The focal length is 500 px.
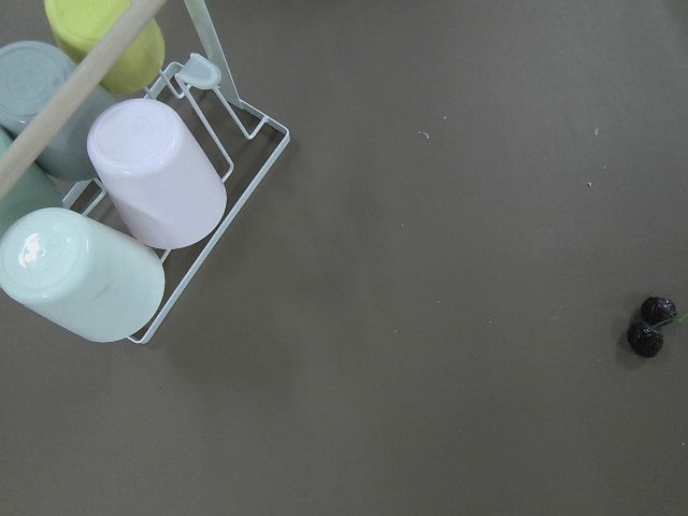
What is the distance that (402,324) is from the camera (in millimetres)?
436

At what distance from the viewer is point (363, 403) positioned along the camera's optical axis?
1.381 ft

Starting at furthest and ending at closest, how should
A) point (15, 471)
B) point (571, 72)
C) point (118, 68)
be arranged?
point (571, 72) > point (15, 471) > point (118, 68)

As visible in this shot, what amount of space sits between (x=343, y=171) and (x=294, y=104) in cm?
8.1

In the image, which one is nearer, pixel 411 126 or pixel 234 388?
pixel 234 388

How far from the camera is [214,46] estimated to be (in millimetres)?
384

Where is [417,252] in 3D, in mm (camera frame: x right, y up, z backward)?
(66, 8, -449)

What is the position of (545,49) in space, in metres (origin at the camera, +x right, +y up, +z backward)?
(0.199, 0.209, -0.495)

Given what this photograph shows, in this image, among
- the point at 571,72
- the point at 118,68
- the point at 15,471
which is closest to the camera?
the point at 118,68

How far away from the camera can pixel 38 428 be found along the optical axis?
0.408 metres

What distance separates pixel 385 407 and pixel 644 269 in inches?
10.50

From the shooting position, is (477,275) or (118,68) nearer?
(118,68)

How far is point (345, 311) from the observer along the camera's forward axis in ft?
1.432

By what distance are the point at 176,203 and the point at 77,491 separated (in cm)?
25.8

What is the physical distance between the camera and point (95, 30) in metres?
0.314

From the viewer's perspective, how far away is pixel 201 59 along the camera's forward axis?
0.308 metres

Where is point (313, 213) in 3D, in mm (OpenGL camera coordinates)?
(-28, 43, -453)

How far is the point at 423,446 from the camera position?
1.363 feet

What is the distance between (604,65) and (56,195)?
50.8 centimetres

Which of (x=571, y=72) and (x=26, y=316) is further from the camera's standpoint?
(x=571, y=72)

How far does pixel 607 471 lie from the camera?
0.416 metres

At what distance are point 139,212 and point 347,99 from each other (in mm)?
242

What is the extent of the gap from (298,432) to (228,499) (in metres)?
0.075
